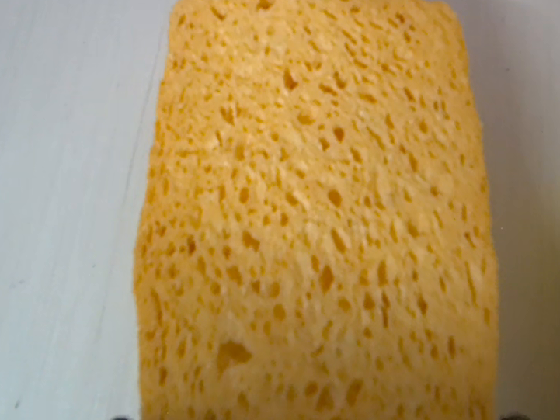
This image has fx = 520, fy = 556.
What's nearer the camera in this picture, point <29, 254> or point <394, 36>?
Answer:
Point <394, 36> is closer.
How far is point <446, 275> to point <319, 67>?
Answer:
About 4.4 cm.
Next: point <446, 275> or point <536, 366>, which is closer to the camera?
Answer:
Looks like point <446, 275>.
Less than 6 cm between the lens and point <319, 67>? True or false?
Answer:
false
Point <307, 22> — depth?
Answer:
Somewhere near 10.5 cm.
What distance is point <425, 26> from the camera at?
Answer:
About 10.2 cm.
